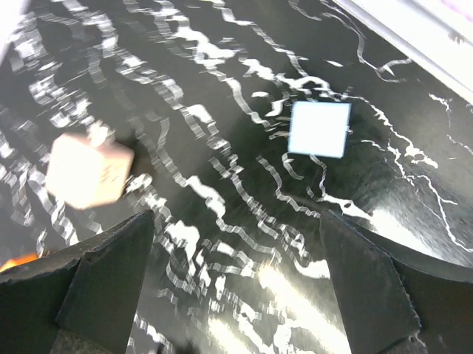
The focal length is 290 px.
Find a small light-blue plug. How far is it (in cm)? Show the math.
Location: (319, 129)
Endpoints: (316, 156), (322, 102)
Apparent size = √((322 - 316)² + (156 - 102)²) = 54 px
Actual size ≈ 4.3 cm
Distance from the camera = focal length · actual size / apparent size = 290 · 4.3 / 54 = 23.1 cm
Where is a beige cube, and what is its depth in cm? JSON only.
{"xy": [89, 171], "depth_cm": 27.9}
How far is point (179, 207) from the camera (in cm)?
30.8
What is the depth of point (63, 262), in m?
0.083
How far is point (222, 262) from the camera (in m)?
0.296
